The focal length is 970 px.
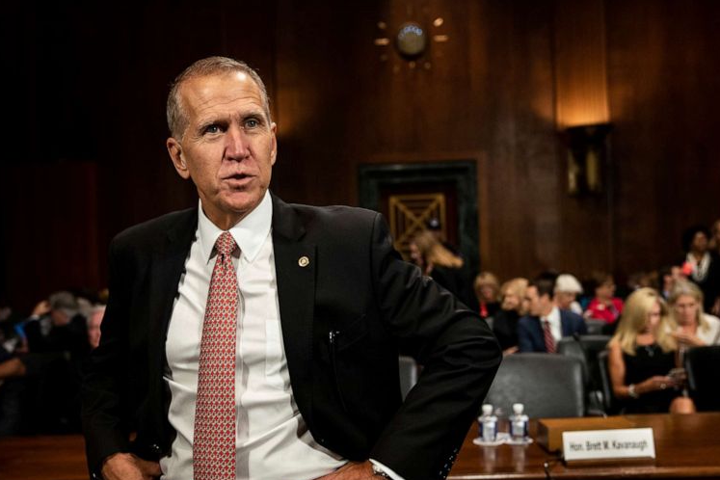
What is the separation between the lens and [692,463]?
8.62ft

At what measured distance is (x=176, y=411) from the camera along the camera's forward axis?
1.60 m

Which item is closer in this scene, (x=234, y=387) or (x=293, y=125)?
(x=234, y=387)

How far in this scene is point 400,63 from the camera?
10.7m

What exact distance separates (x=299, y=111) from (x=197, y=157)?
9.21m

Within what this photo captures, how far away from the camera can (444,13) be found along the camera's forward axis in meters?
10.7

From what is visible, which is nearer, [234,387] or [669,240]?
[234,387]

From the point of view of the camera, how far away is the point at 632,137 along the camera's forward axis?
1053cm

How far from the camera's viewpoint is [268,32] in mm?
10619

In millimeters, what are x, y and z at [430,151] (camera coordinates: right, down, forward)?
(767, -964, 10663)

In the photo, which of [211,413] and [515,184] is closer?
[211,413]

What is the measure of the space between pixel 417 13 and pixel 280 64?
159 cm

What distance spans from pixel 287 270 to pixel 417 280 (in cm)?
21

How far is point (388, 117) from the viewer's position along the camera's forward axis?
10.7 metres

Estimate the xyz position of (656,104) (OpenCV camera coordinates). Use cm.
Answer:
(316, -144, 1052)

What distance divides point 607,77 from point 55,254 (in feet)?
20.3

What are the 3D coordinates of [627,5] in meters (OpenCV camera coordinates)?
(2.86, -2.50, 10.56)

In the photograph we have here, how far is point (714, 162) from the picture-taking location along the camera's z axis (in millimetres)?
10427

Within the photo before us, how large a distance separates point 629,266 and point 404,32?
3.49m

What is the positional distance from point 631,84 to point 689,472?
8.57 m

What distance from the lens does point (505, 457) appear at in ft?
9.27
